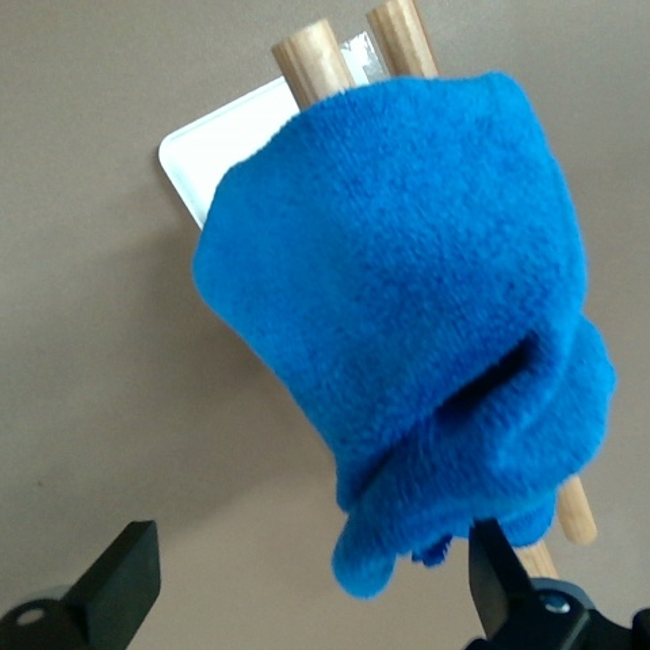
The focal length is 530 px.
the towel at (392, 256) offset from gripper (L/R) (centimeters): right by 1.9
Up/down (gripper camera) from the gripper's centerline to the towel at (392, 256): up
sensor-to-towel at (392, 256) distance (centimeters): 11.0
